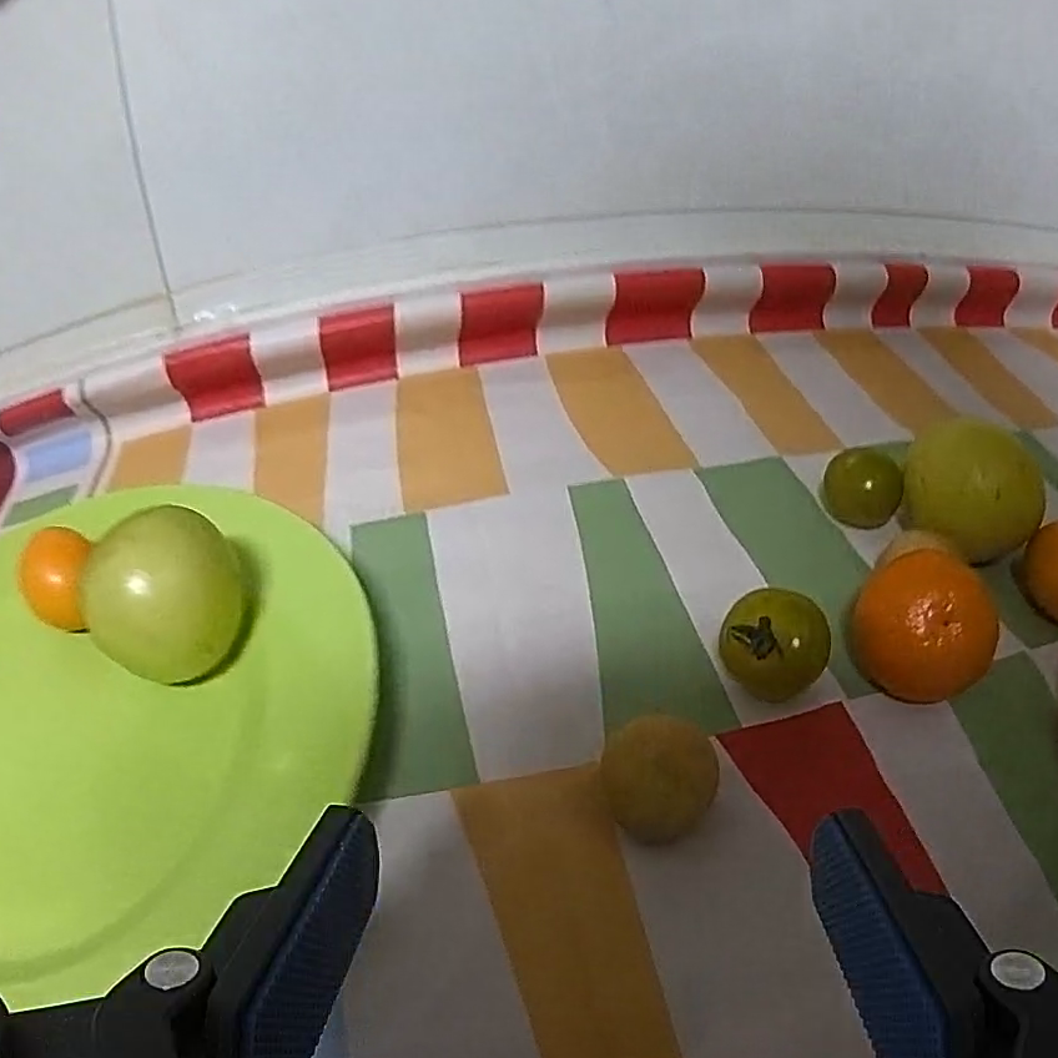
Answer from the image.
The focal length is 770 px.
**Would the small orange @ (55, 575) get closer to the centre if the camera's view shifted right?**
No

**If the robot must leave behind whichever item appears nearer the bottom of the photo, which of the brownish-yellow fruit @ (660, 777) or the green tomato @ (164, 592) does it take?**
The green tomato

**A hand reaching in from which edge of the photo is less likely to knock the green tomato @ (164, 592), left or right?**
Right

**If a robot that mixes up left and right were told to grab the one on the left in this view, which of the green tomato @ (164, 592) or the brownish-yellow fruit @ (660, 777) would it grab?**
The brownish-yellow fruit

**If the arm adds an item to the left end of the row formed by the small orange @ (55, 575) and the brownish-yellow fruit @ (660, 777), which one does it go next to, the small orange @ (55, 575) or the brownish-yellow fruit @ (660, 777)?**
The small orange

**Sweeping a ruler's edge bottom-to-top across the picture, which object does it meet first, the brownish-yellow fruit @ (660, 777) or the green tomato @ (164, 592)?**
The brownish-yellow fruit

